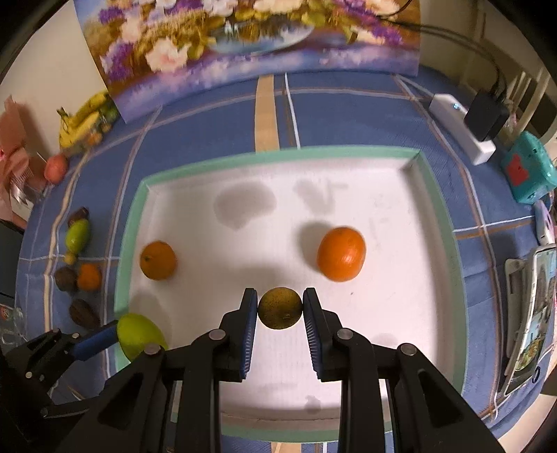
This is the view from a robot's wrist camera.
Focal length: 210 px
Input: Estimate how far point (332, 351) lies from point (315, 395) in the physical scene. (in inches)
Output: The straight-line distance between point (315, 395) and point (332, 351) is 3.9 in.
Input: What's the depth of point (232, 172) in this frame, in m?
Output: Seen from the camera, point (232, 172) lies at a depth of 0.194 m.
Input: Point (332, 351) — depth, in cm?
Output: The distance from the camera to point (332, 351) is 6.9 cm.
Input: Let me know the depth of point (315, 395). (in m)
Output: In camera coordinates, point (315, 395) has a depth of 0.129 m.
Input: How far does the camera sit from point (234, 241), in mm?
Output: Measured from the camera, point (234, 241) is 181 mm away.
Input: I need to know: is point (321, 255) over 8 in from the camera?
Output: no
